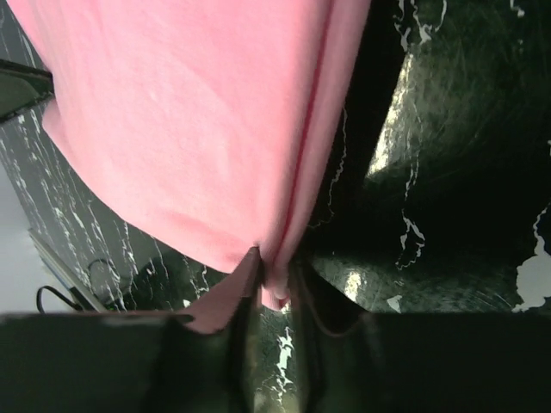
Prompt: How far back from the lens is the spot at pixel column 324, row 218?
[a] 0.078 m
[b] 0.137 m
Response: b

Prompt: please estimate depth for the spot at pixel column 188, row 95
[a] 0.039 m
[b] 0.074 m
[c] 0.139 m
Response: c

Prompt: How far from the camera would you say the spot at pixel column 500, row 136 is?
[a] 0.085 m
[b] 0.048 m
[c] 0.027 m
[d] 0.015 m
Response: a

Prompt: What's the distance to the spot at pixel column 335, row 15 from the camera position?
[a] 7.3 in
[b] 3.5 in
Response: b

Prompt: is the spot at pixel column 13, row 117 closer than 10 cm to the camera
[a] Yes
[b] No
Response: b

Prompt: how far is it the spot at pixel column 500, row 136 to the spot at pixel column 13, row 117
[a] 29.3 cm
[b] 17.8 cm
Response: a

